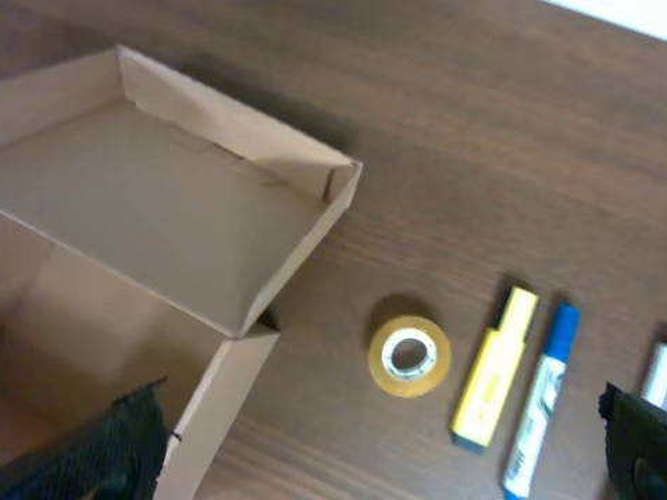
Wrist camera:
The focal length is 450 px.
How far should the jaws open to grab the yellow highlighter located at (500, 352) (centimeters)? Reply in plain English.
The physical width of the yellow highlighter located at (500, 352) comes out to 2.6 centimetres.
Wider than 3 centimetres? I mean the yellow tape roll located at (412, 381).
yes
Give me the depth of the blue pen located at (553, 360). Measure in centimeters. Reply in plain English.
The blue pen located at (553, 360) has a depth from the camera of 31.1 centimetres.
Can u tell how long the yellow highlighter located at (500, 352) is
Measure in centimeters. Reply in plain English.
At its longest, the yellow highlighter located at (500, 352) measures roughly 11.6 centimetres.
